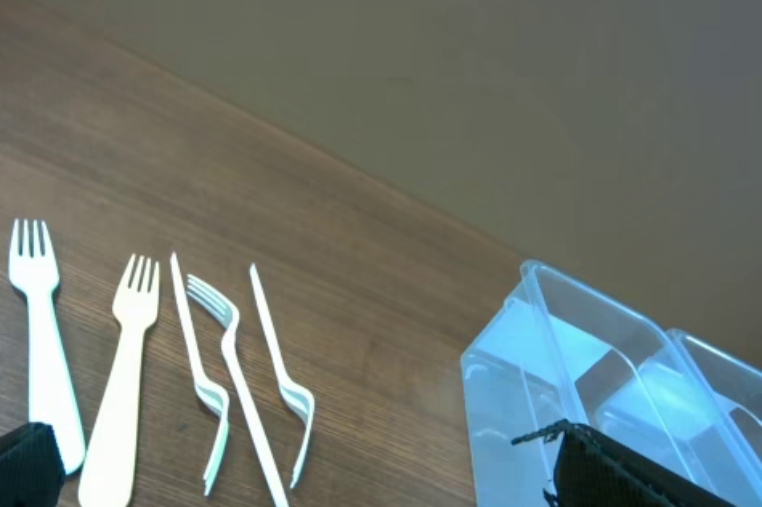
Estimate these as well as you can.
Which side edge of the frame is the plastic fork at column 204, row 294 farthest from: left or right?
=> right
If this photo were printed on clear film and viewed from the front, would the white fork at column 32, row 271 be on the left or right of the plastic fork at column 204, row 294?
=> left
